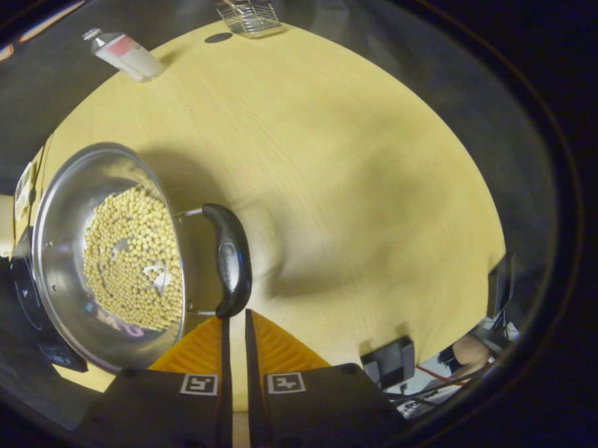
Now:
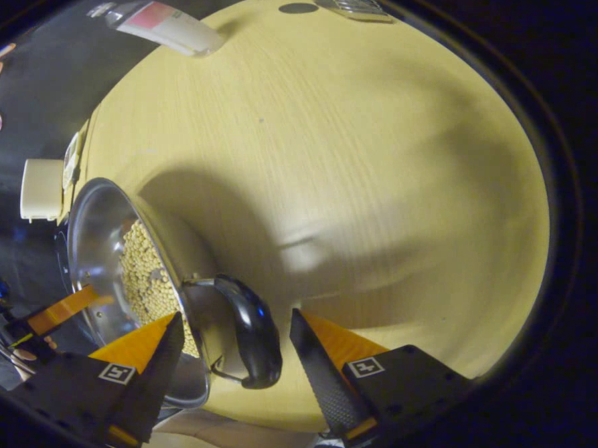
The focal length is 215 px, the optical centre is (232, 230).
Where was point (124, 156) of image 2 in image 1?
hidden
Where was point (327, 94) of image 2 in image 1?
[235, 91]
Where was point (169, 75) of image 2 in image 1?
[122, 100]
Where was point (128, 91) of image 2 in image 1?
[84, 118]
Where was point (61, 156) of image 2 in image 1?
[11, 191]
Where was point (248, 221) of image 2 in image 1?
[194, 173]
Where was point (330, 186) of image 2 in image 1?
[245, 136]
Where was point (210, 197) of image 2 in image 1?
[163, 167]
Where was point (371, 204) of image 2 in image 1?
[274, 138]
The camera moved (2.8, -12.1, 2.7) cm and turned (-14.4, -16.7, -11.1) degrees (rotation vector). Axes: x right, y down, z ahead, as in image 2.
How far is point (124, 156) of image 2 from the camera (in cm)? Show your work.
Match in image 1: hidden, so can't triangulate
Depth ≈ 29.2 cm
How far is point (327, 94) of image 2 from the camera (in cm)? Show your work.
Match in image 1: (235, 91)
Lens distortion: too large to triangulate
Depth ≈ 12.4 cm
